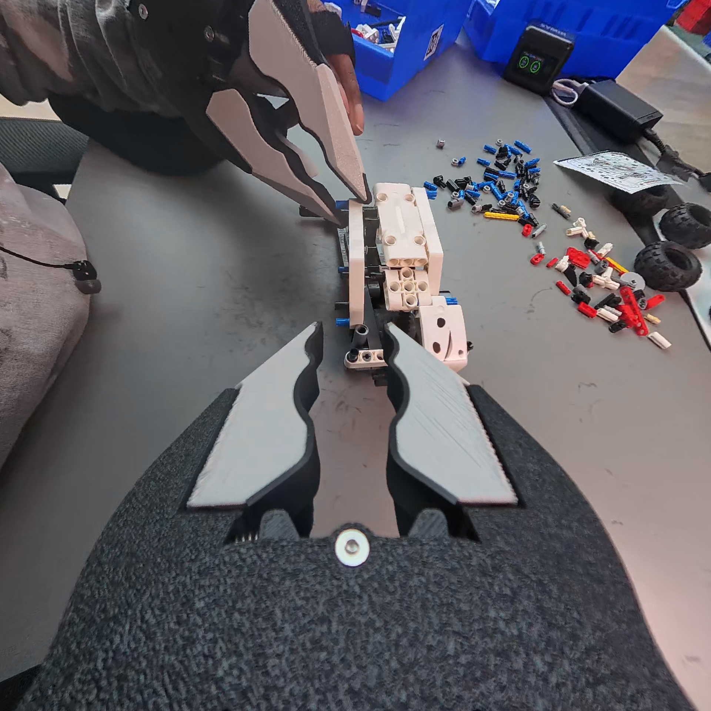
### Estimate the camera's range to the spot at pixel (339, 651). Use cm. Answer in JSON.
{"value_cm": 4}

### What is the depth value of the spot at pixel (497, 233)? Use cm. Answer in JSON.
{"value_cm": 31}

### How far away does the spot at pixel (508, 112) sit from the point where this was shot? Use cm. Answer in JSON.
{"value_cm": 43}

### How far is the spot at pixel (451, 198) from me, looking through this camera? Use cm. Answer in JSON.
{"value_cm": 33}

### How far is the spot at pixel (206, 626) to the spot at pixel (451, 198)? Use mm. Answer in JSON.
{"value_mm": 375}

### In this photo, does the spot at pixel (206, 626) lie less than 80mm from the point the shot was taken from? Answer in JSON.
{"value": true}

